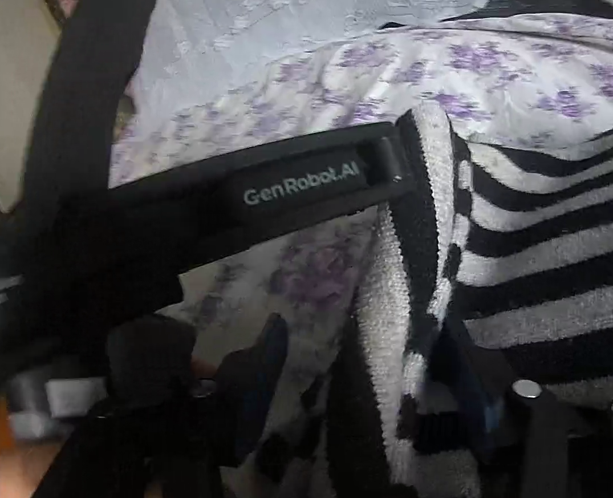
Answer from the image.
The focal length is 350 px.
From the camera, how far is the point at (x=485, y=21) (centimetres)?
roughly 31.9 cm
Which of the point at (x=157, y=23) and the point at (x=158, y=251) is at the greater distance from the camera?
the point at (x=157, y=23)
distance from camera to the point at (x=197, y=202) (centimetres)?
roughly 6.8 cm
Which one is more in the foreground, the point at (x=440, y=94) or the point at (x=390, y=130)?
the point at (x=390, y=130)
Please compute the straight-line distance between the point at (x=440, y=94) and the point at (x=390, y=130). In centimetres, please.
roughly 24.2 cm
